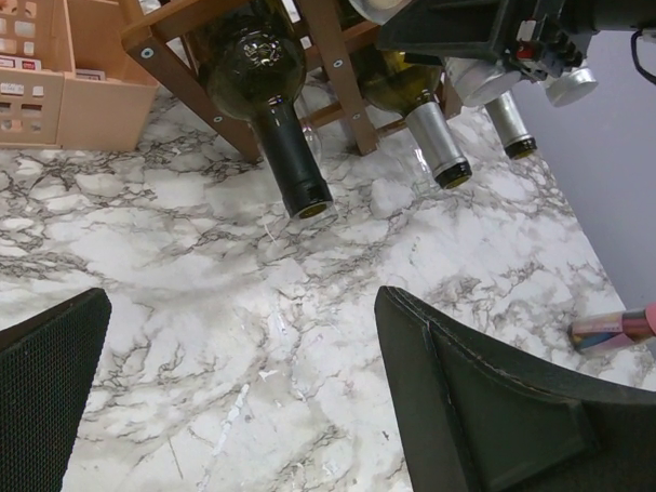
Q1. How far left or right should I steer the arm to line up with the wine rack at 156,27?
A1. 5.5 cm to the left.

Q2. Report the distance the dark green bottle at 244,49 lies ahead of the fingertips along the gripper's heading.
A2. 20.0 cm.

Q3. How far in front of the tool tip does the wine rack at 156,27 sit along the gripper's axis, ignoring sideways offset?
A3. 19.2 cm.

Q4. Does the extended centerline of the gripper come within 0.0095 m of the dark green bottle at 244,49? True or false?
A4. False.

